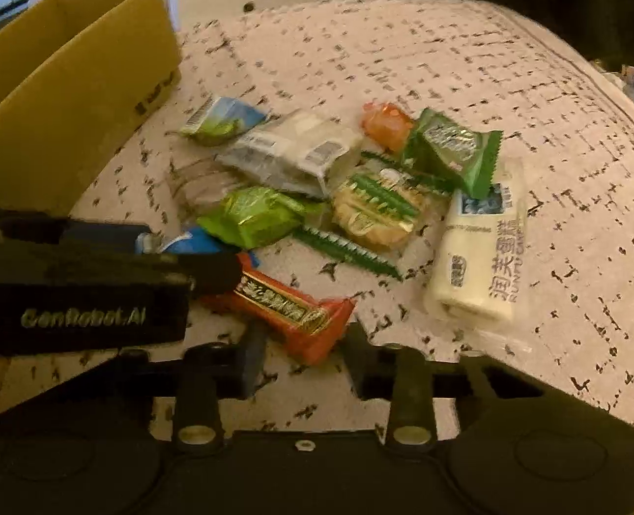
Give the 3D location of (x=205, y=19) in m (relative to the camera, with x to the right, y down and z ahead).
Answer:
(-0.405, -0.871, 1.099)

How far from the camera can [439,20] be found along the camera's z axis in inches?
14.19

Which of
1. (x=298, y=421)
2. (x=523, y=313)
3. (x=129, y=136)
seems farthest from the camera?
(x=129, y=136)

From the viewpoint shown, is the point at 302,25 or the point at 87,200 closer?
the point at 87,200

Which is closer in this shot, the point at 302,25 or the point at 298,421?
the point at 298,421

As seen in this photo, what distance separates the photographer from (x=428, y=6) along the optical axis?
1.242 feet

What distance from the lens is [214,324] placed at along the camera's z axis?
0.562ft

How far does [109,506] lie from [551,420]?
0.247 ft

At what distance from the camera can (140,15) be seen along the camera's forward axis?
188mm

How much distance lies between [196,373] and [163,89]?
25.3 centimetres

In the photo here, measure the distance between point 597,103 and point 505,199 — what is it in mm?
284

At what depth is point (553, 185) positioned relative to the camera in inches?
9.17

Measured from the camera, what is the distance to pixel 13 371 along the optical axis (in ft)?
0.476

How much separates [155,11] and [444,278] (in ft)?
0.833

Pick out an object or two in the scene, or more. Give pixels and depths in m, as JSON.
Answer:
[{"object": "round biscuit pack", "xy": [373, 211], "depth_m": 0.193}, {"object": "white roll cake pack", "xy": [476, 251], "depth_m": 0.169}, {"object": "red snack bar", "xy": [289, 310], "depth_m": 0.151}, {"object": "orange packet", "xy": [388, 124], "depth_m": 0.230}, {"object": "green wrapper", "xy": [451, 147], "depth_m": 0.194}]

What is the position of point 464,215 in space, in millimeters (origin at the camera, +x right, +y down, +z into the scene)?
(80, -22, 188)

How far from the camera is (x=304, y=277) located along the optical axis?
0.619 feet

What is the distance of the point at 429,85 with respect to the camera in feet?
0.943
